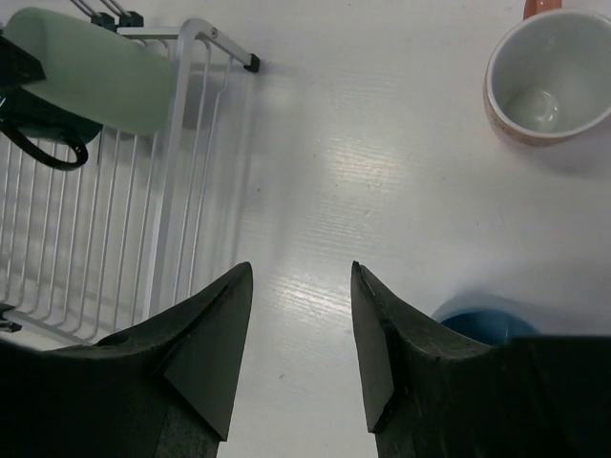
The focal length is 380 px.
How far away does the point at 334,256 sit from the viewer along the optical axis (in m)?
0.336

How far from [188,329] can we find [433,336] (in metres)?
0.053

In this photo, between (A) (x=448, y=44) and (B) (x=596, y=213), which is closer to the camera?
(B) (x=596, y=213)

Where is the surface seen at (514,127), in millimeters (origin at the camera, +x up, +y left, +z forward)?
(55, -111, 206)

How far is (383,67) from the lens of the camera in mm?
317

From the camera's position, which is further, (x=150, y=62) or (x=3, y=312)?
(x=3, y=312)

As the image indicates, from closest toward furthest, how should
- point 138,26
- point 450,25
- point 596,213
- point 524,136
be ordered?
point 524,136 → point 596,213 → point 450,25 → point 138,26

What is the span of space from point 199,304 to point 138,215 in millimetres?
358

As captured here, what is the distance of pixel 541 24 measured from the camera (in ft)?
0.669

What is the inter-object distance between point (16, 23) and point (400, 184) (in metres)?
0.298

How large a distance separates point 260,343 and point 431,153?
0.237m

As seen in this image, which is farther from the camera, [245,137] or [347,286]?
[245,137]

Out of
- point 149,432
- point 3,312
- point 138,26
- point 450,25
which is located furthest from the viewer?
point 3,312

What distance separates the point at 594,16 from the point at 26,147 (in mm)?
410

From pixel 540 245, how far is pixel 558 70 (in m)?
0.122

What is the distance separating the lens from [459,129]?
0.297 meters

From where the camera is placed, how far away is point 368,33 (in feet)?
1.052

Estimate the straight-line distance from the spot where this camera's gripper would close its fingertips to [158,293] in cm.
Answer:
18.8

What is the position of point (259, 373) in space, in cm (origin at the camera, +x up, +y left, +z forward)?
(-14.4, 5.3, 36.7)

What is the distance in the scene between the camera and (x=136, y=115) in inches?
12.37

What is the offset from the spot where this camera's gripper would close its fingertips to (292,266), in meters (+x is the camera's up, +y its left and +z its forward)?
(-0.019, 0.014, 0.202)

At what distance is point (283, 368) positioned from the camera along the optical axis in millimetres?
357

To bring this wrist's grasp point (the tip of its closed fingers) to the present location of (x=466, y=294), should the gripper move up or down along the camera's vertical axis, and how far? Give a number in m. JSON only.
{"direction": "down", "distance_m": 0.035}

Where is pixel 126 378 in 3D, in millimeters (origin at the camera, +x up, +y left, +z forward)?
(-21, 26, 53)

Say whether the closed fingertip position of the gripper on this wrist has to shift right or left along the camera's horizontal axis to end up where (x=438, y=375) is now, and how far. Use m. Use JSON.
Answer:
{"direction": "right", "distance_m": 0.020}

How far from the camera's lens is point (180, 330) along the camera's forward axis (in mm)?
82

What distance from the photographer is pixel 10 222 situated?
49.4 centimetres
